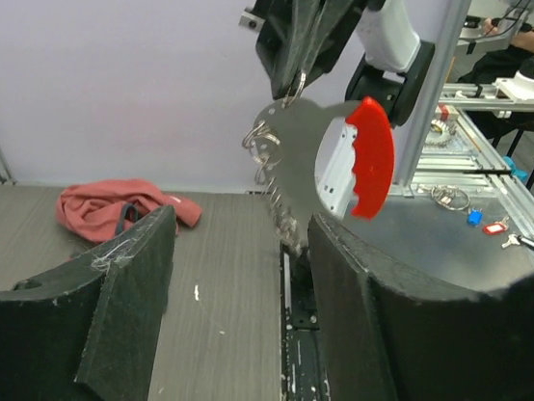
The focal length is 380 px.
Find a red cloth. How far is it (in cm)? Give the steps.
Location: (88, 208)
Endpoints: (57, 218), (184, 197)
Span in pixels = sqrt((184 - 57)**2 + (218 - 197)**2) = 129 px
Physical span ~ 25.8 cm
Distance from the camera = focal length * physical span / span in pixels = 380 * 25.8 / 129 = 76.0 cm
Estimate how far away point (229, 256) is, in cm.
74.5
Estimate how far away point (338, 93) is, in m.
0.800
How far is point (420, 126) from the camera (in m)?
0.821
